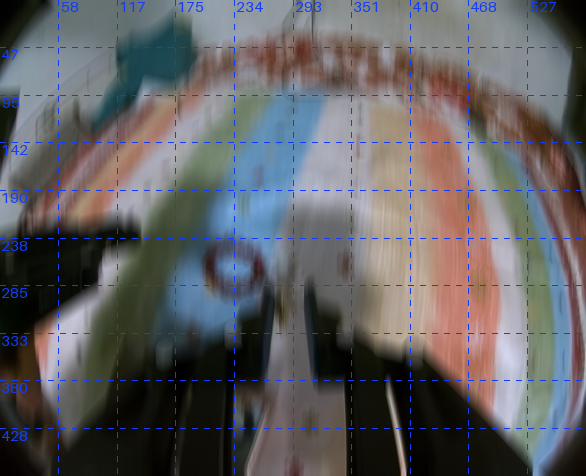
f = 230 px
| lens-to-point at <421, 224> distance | 266 mm |
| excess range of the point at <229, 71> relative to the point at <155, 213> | 286 mm |
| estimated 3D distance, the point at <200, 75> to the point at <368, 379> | 904 mm |
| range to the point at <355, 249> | 255 mm |
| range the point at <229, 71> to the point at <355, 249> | 730 mm |
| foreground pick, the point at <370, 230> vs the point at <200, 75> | The point at <370, 230> |
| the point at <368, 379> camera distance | 53 mm |
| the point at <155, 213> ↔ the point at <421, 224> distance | 386 mm |
